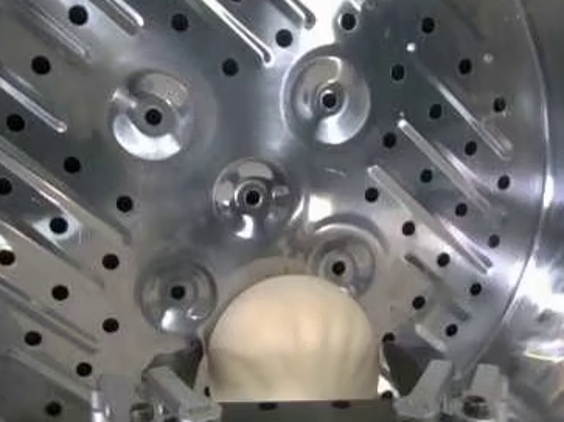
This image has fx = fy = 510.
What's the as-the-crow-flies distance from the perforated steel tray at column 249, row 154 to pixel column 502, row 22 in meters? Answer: ~0.126 m.
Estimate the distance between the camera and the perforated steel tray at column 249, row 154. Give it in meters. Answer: ~0.216 m.
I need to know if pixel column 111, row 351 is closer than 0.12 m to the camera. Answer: No.
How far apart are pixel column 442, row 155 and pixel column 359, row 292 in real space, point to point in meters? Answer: ~0.073 m.
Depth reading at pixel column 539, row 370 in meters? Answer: ~0.226 m.
